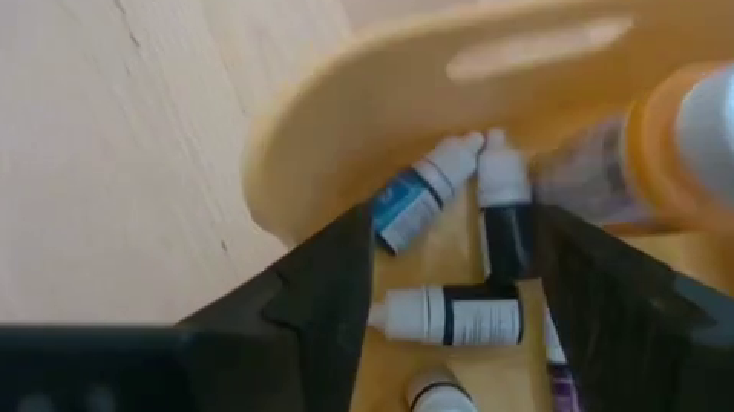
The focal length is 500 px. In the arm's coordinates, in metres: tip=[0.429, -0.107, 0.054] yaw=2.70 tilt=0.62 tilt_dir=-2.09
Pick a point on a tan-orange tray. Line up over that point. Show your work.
Tan-orange tray: pixel (380, 78)
Where the gripper would land: (430, 253)
Gap right in the image: about -0.018 m
Gap up in the image: about 0.033 m
Image right, in the arm's axes = (cos(yaw), sin(yaw)) = (cos(2.70), sin(2.70)) = (-0.904, 0.427)
Image up, in the arm's axes = (-sin(yaw), cos(yaw)) = (-0.427, -0.904)
Move = gap right * image right + gap up * image up = -0.018 * (-0.904, 0.427) + 0.033 * (-0.427, -0.904) = (0.002, -0.038) m
Target = tip + move = (0.429, -0.107) + (0.002, -0.038) = (0.431, -0.145) m
Length of the move = sqrt(0.002^2 + (-0.038)^2) = 0.038 m
Lined up before moving (within 0.02 m)? 0.038 >= 0.02, so no
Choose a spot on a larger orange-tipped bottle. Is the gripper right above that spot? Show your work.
Larger orange-tipped bottle: pixel (717, 140)
Where the gripper would land: (430, 253)
Gap right in the image: about 0.041 m
Gap up in the image: about 0.014 m
Image right, in the arm's axes = (cos(yaw), sin(yaw)) = (cos(2.70), sin(2.70)) = (-0.904, 0.427)
Image up, in the arm's axes = (-sin(yaw), cos(yaw)) = (-0.427, -0.904)
Move = gap right * image right + gap up * image up = 0.041 * (-0.904, 0.427) + 0.014 * (-0.427, -0.904) = (-0.043, 0.005) m
Target = tip + move = (0.429, -0.107) + (-0.043, 0.005) = (0.386, -0.102) m
Length of the move = sqrt((-0.043)^2 + 0.005^2) = 0.043 m
Lined up (within 0.02 m)? 0.043 >= 0.02, so no
